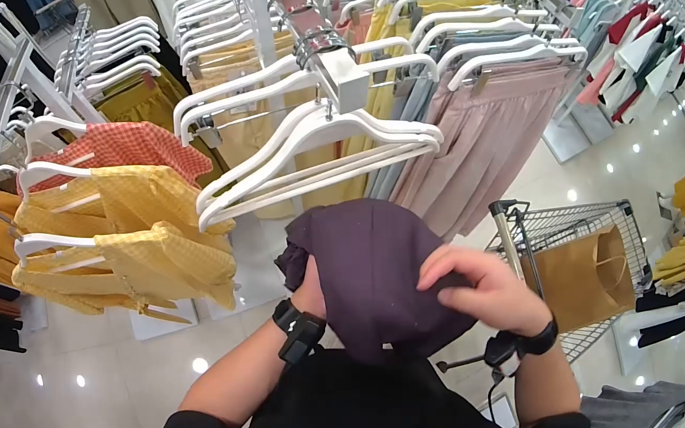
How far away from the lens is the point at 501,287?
0.284 metres

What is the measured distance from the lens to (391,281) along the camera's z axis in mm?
341

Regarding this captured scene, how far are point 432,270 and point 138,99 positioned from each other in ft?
2.489

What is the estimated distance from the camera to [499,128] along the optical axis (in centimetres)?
57.5

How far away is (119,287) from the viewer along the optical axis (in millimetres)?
504

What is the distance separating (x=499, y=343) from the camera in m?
0.324

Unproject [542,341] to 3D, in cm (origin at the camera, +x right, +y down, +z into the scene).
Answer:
(23.2, 15.0, 30.3)

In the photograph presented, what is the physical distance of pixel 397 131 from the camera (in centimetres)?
41.7

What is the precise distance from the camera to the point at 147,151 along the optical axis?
50.4 cm

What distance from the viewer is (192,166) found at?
62.3cm

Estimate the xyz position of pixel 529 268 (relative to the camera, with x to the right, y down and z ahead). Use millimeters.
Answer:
(509, 156, 774)

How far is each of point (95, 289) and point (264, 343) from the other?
0.366m

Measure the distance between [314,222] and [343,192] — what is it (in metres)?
0.810

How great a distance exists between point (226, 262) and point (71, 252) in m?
0.274

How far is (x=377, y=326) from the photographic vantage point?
333mm

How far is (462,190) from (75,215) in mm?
880

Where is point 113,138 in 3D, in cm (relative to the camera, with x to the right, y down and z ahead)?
(-38.9, -12.3, 44.0)

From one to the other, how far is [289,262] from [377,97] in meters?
0.490

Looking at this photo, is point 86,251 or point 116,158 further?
point 116,158

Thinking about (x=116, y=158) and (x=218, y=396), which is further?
(x=116, y=158)
